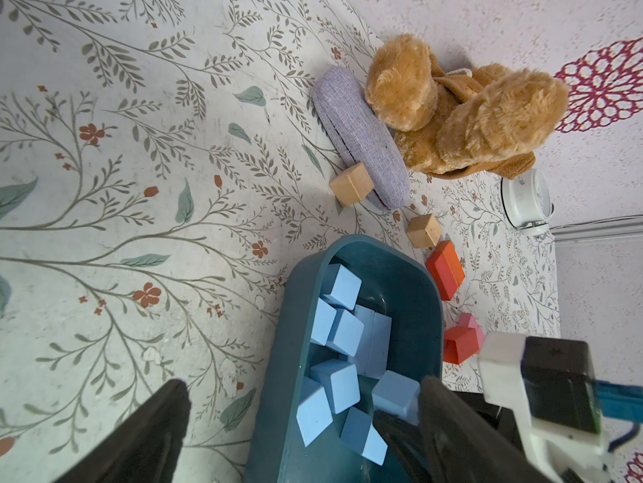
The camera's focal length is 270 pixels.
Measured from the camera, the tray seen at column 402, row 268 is 273 mm away.
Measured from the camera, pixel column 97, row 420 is 156 mm away.
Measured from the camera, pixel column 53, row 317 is 150 mm away.
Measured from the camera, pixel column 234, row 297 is 213 mm away.
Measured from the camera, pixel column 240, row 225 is 223 mm away.
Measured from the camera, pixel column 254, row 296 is 223 mm away.
